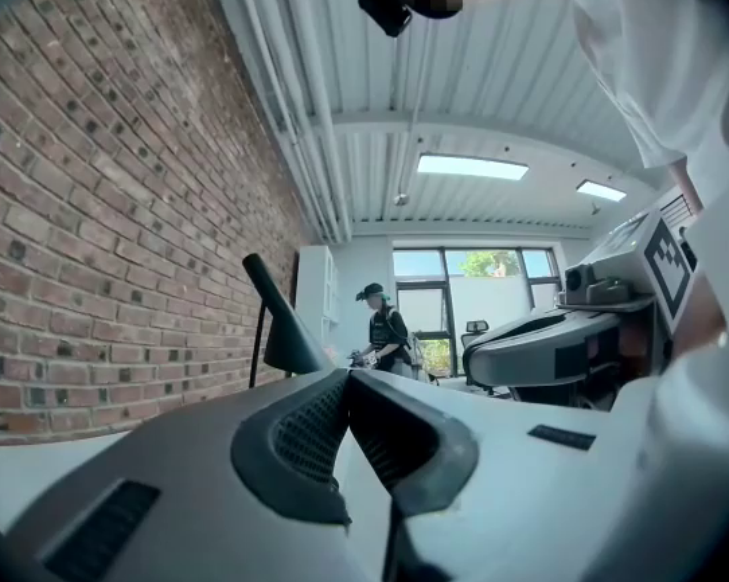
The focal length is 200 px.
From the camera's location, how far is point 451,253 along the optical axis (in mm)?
3669

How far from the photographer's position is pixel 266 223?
4.208 feet

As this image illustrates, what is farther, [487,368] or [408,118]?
[408,118]

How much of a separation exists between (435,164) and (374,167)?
81.5 cm

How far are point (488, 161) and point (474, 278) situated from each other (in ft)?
7.764

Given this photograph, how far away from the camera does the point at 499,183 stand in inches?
94.33

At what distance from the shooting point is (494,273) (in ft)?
11.813

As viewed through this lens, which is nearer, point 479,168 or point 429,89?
point 429,89

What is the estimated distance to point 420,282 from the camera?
11.473ft

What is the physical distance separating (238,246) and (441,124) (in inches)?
74.12

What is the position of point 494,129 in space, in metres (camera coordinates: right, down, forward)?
(1.253, -1.452, 1.391)

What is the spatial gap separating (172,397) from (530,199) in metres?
4.474

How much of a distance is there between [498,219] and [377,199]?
238.1 cm

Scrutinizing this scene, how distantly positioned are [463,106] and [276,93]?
163.7 cm

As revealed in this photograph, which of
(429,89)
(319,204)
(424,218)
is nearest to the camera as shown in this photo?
(429,89)

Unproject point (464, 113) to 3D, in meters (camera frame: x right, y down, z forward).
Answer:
(1.001, -1.647, 1.423)

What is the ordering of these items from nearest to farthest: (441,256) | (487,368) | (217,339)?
(487,368)
(217,339)
(441,256)

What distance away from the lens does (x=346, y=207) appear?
230.7cm

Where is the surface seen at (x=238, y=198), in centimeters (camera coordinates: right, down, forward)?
(-68.3, -49.9, 91.3)

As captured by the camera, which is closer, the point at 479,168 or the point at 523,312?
the point at 479,168

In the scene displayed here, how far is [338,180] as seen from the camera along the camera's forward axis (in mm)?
1835

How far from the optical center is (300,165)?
1.620 meters

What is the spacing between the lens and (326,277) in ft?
6.041
